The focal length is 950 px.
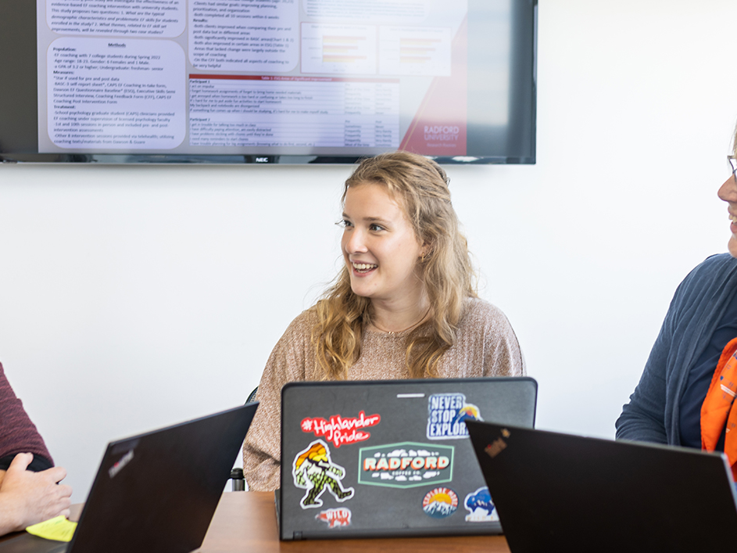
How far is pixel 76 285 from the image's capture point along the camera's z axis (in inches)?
103

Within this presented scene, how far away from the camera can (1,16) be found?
244cm

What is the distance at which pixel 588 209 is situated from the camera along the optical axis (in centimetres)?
286

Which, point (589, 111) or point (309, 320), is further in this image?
point (589, 111)

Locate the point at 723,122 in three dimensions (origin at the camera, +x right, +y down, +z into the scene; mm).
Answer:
(1077, -468, 2894)

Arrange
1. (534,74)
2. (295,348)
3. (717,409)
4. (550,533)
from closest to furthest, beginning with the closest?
(550,533)
(717,409)
(295,348)
(534,74)

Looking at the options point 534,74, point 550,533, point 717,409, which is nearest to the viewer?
point 550,533

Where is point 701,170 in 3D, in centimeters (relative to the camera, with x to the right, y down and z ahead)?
(101, -32, 290)

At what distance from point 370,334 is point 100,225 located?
934mm

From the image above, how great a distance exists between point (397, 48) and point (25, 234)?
1.15 meters

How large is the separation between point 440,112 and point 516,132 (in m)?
0.23

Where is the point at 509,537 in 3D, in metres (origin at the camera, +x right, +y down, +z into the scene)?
(0.18, 0.34, 1.27)

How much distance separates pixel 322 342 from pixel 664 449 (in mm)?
1091

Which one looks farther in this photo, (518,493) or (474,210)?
(474,210)

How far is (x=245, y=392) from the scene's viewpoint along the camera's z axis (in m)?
2.73

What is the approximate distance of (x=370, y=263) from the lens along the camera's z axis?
2023mm

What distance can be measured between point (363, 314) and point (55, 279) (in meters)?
0.97

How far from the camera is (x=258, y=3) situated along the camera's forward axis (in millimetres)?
2597

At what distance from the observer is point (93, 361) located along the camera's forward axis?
264 cm

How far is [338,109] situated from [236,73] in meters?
0.30

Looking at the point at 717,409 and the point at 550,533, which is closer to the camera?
the point at 550,533

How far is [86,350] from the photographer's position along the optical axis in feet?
8.64

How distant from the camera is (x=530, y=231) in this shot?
284cm
